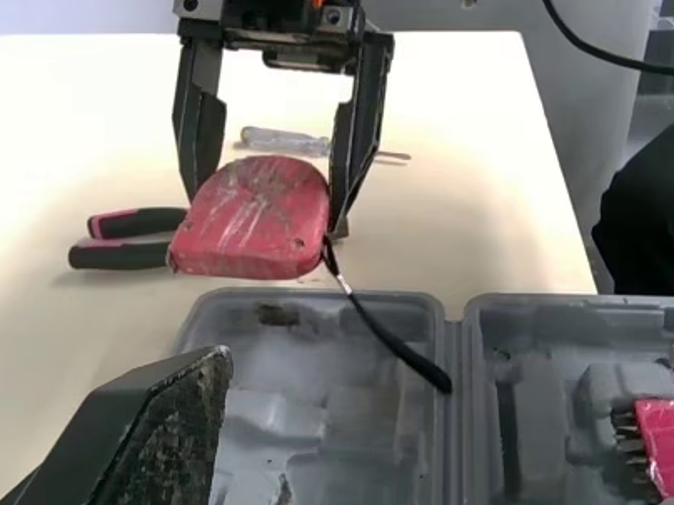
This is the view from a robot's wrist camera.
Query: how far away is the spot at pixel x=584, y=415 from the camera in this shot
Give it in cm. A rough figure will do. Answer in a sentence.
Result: The spot at pixel x=584, y=415 sits 25 cm from the camera.
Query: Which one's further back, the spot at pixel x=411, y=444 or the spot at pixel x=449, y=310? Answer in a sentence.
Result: Of the spot at pixel x=411, y=444 and the spot at pixel x=449, y=310, the one farther from the camera is the spot at pixel x=449, y=310.
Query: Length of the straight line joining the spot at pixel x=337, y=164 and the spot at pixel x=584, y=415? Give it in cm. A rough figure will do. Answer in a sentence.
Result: Going straight from the spot at pixel x=337, y=164 to the spot at pixel x=584, y=415 covers 14 cm.
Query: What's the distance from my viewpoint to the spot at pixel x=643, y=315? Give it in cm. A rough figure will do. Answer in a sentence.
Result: The estimated depth of the spot at pixel x=643, y=315 from the camera is 28 cm.
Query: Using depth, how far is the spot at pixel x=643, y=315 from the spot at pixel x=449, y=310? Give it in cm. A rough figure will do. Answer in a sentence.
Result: The distance of the spot at pixel x=643, y=315 from the spot at pixel x=449, y=310 is about 9 cm.
